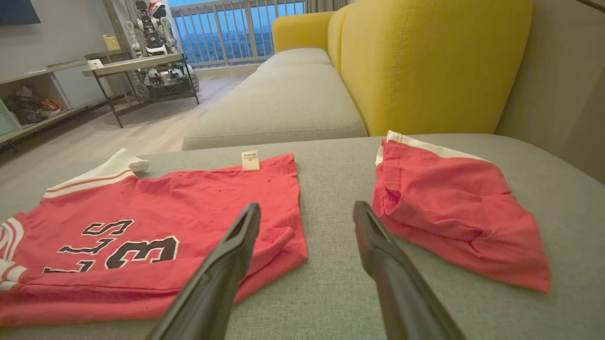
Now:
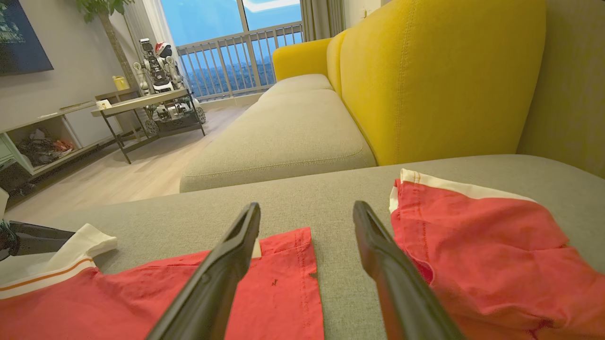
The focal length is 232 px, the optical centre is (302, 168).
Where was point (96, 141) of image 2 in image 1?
[85, 103]
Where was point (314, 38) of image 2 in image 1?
[316, 9]
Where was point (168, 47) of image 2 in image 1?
[162, 7]
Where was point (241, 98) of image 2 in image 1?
[237, 68]
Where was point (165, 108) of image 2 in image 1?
[157, 73]
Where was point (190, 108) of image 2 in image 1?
[183, 75]
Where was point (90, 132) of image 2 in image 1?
[80, 92]
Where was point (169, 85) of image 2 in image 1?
[163, 48]
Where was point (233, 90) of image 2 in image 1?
[229, 59]
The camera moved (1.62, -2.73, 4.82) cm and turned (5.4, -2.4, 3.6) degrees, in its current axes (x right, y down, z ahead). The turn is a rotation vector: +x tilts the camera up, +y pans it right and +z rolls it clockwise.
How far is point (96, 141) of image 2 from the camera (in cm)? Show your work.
Same point in image 1: (85, 103)
Lens distortion: too large to triangulate
Depth by eye ≈ 194.7 cm
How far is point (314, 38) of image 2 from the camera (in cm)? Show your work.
Same point in image 1: (316, 9)
Lens distortion: small
Without the rotation = (316, 9) rotated by (-5.4, 2.4, -3.6) degrees = (316, 38)
Disparity in x = 316 − 314 = 2 px, too small to triangulate
Depth by eye ≈ 273.7 cm
